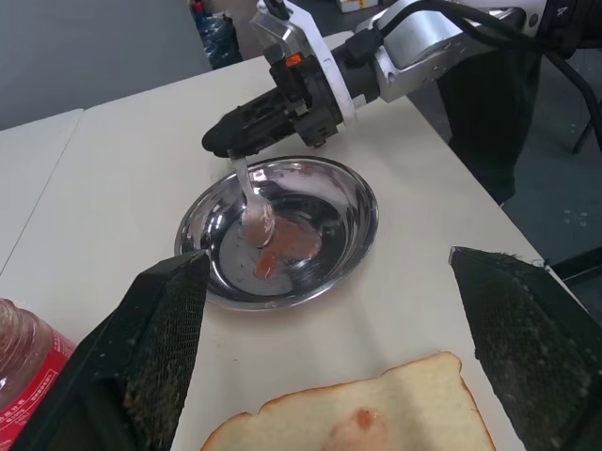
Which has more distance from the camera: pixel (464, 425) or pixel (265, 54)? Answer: Pixel (265, 54).
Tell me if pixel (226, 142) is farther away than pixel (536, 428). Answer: Yes.
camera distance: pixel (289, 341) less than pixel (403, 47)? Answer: Yes.
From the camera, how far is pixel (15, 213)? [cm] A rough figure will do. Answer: ~38 cm.
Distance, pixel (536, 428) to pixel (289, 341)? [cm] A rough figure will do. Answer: ~16 cm.
